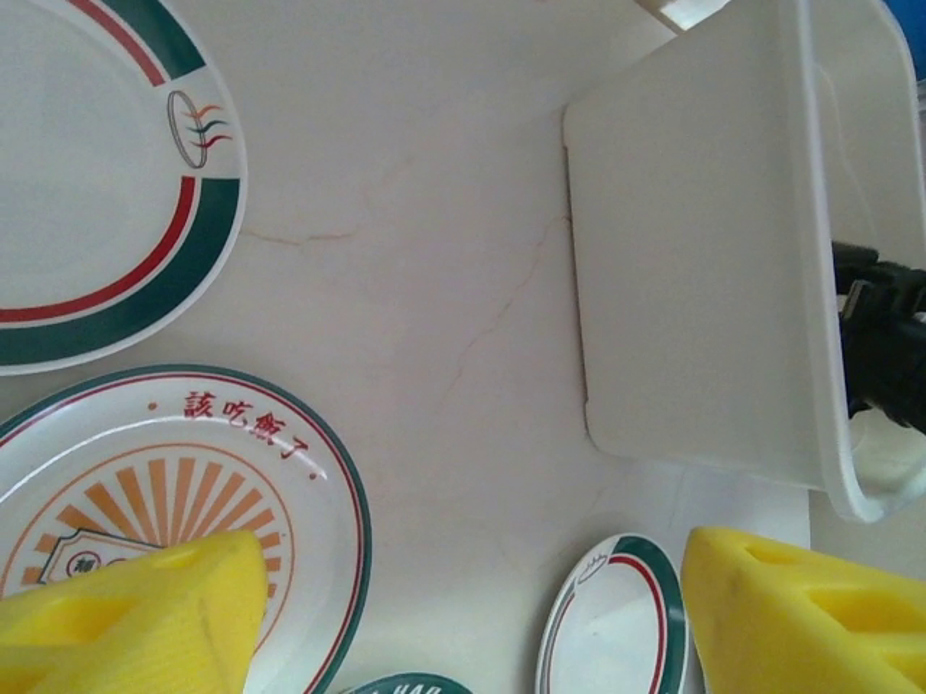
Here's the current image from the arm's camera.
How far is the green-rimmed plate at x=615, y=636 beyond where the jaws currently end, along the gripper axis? 22.4 centimetres.
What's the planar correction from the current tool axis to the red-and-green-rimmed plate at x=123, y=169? Left 14.8 centimetres, then up 3.6 centimetres.
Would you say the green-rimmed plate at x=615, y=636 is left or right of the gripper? Right.
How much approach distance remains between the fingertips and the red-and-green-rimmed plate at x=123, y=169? 17.9 centimetres.
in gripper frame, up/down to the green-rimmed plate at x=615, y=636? Down 31.5 centimetres.
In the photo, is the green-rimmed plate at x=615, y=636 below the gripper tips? Yes.
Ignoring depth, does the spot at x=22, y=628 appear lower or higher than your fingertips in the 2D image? Lower.
